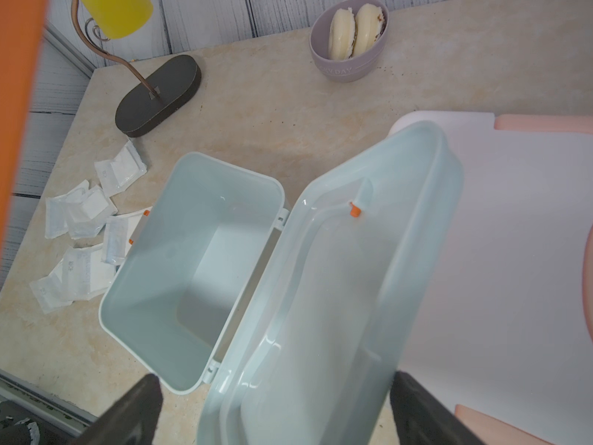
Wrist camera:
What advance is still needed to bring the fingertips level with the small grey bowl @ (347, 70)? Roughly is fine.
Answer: 15 inches in the pointing direction.
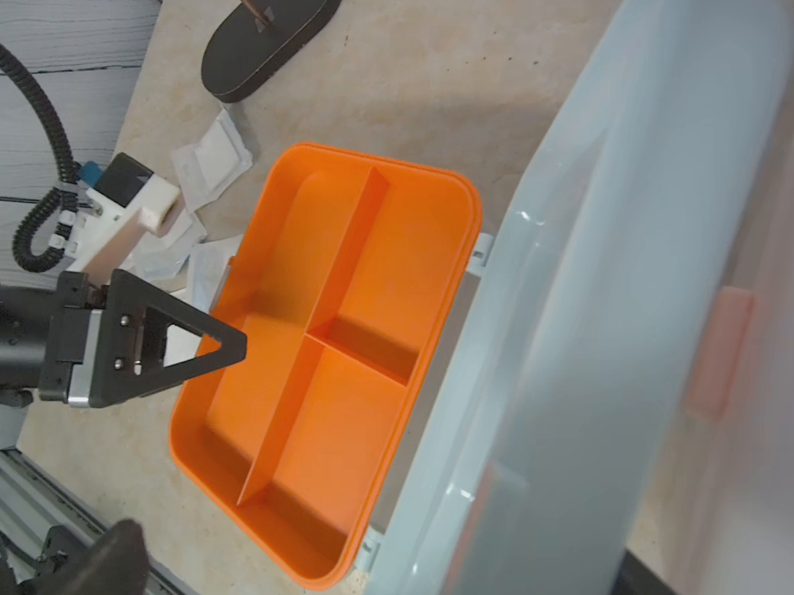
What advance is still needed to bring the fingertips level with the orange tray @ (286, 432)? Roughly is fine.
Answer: 6 inches in the pointing direction.
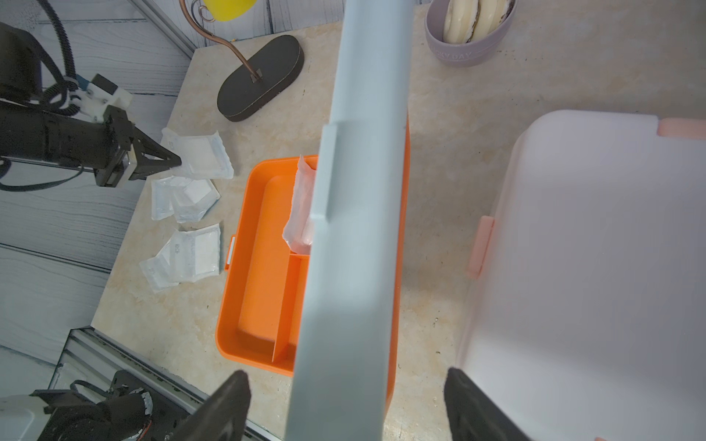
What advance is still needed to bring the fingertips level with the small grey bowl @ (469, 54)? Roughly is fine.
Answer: 13 inches in the pointing direction.
